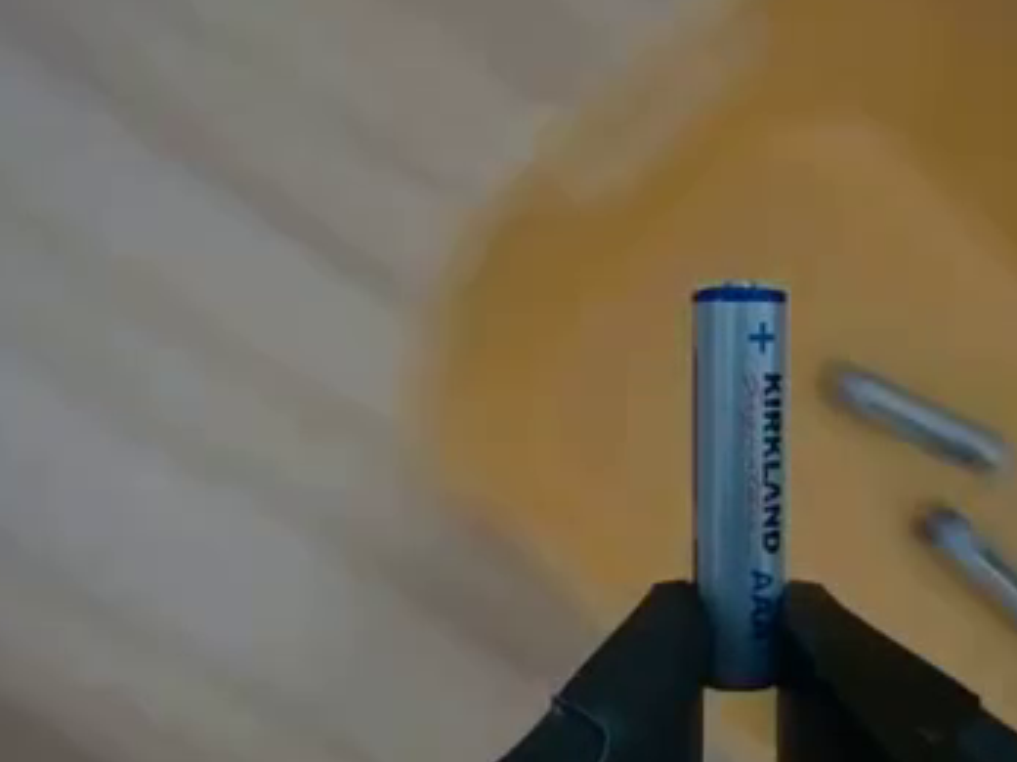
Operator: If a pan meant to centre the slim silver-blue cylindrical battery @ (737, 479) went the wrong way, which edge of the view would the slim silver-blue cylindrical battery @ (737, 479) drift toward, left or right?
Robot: Right.
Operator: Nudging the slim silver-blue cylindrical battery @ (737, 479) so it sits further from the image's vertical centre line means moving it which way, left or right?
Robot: Right.
